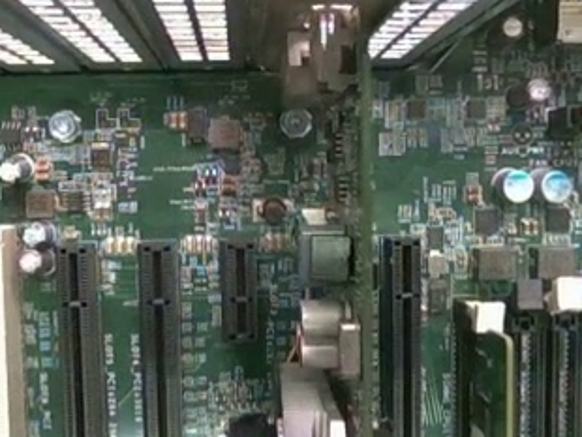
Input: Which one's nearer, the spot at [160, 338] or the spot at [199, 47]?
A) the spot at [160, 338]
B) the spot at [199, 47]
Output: B
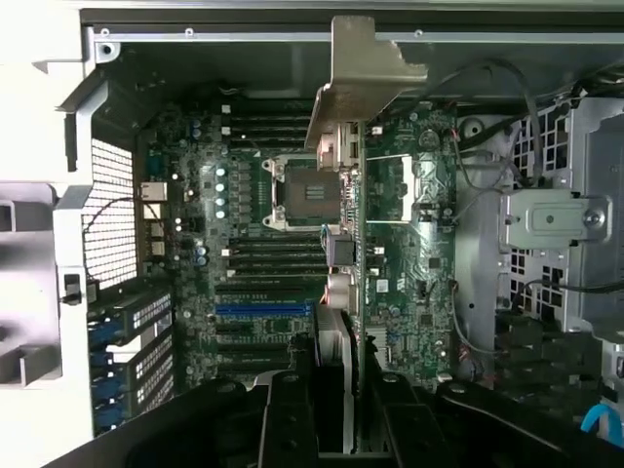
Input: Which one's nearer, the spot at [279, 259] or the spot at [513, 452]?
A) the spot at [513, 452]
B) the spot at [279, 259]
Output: A
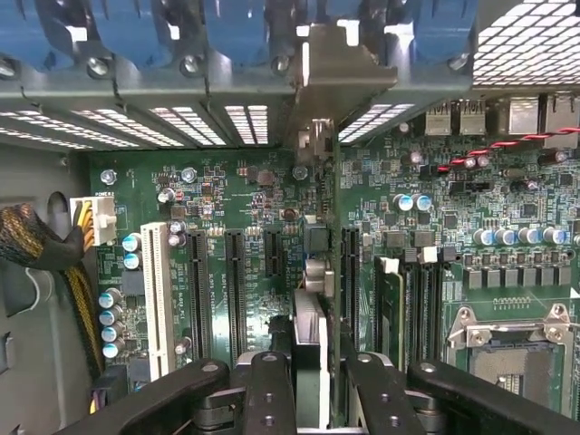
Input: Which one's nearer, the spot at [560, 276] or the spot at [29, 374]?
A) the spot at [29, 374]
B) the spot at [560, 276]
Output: A
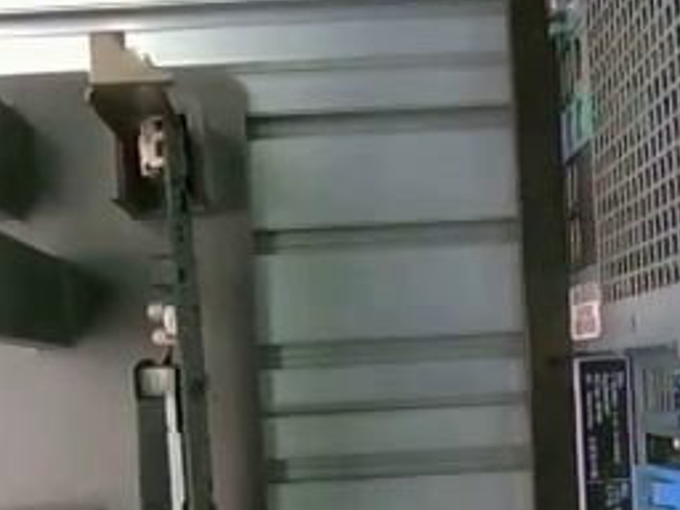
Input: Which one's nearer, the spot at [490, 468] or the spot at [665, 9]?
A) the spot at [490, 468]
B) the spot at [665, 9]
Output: B
